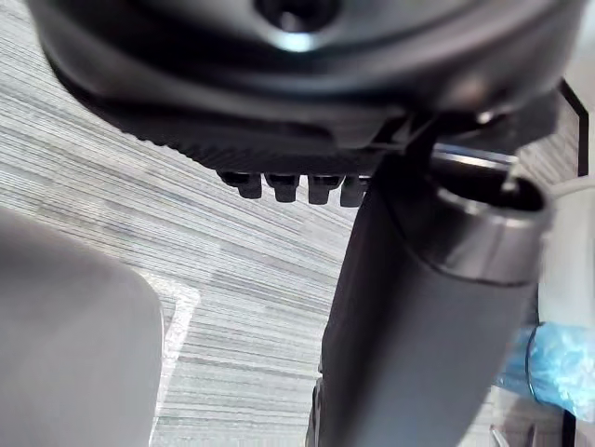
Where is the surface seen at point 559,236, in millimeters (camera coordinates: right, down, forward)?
(854, -8, 934)

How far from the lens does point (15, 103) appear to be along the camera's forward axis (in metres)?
0.405

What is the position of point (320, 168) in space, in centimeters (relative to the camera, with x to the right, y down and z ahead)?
(0.3, -1.7, 6.7)

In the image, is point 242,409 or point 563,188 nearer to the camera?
point 242,409

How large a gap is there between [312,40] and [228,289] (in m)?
0.544

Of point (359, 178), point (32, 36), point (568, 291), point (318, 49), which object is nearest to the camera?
point (318, 49)

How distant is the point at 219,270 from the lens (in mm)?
538

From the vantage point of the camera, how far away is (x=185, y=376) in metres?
0.501

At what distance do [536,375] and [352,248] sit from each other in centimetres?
89.8

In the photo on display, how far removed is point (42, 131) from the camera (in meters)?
0.420

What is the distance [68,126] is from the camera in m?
0.435

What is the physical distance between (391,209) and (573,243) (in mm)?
1186

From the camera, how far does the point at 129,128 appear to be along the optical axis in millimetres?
60

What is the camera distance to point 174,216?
0.502 meters

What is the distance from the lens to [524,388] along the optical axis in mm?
719

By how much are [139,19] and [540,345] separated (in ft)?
3.075

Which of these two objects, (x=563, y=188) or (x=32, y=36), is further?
(x=563, y=188)

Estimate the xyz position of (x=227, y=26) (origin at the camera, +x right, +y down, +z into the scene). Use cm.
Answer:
(-1.2, -3.0, 4.0)

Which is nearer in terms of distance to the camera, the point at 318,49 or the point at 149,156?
the point at 318,49

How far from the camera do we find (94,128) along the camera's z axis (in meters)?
0.451

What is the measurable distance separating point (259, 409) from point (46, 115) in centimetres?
63.4

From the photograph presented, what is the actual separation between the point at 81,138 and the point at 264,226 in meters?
0.334

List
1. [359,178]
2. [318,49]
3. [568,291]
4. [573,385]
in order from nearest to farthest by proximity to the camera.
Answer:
1. [318,49]
2. [359,178]
3. [573,385]
4. [568,291]
